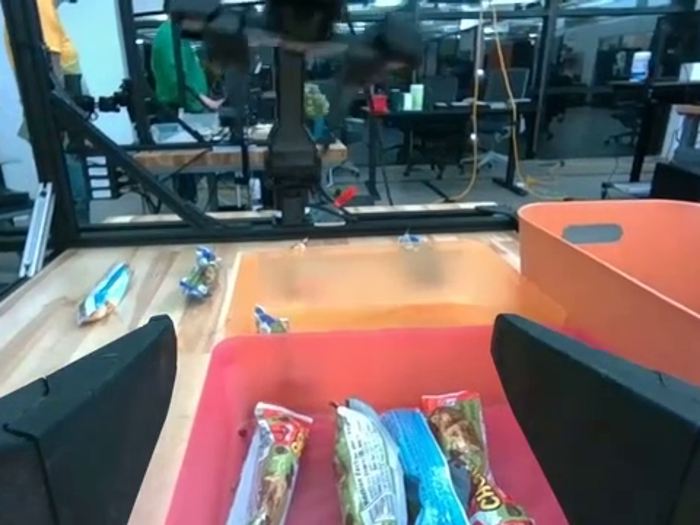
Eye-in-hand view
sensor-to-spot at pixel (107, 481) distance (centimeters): 7.1
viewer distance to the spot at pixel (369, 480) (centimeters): 25.5
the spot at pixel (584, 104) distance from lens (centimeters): 417.2
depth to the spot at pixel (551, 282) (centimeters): 37.8
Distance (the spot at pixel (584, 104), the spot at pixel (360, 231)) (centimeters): 412.7
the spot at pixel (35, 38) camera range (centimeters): 58.3
